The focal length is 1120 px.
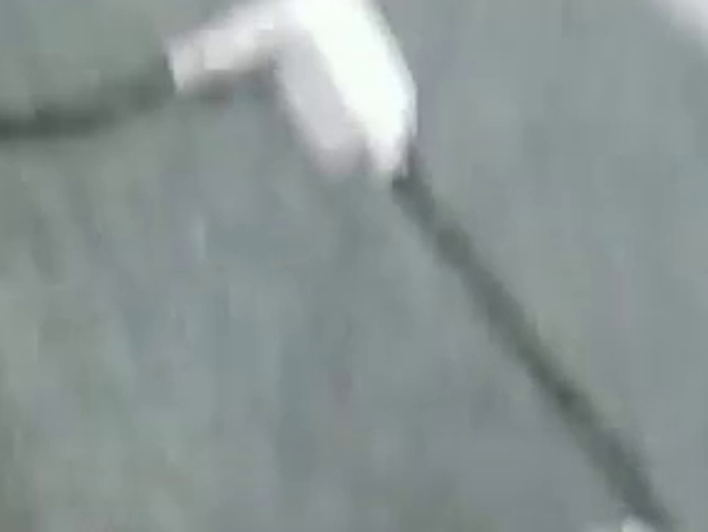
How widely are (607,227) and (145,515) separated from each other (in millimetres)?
183

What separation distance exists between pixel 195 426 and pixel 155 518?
0.03m

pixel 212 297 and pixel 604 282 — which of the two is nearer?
pixel 212 297

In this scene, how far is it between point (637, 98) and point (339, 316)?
154 millimetres

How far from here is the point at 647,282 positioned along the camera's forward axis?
0.36 meters

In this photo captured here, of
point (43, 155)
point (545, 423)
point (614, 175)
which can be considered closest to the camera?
point (43, 155)

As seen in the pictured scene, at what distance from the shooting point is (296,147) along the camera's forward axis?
12.44 inches

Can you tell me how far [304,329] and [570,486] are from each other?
0.09 m

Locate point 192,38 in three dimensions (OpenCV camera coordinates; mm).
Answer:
(-45, -63, 316)

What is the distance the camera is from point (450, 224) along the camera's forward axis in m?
0.33

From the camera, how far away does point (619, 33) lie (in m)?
0.41

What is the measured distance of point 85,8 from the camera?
303 mm

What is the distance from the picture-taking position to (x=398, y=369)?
11.78 inches

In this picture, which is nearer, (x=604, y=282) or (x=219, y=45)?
(x=219, y=45)

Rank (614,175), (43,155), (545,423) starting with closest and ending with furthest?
(43,155)
(545,423)
(614,175)

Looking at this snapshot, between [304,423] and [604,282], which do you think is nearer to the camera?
[304,423]

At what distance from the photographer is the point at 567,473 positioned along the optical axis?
1.020 ft

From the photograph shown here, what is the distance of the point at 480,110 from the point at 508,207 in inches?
1.32

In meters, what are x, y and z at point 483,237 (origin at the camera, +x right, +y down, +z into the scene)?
(0.037, -0.008, 0.335)

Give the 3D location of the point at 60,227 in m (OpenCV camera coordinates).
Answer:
(-0.071, -0.010, 0.269)

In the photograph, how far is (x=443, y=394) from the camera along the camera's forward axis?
303 mm

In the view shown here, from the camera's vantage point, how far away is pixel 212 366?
272 mm

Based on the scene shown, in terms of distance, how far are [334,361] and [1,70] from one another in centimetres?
11.2
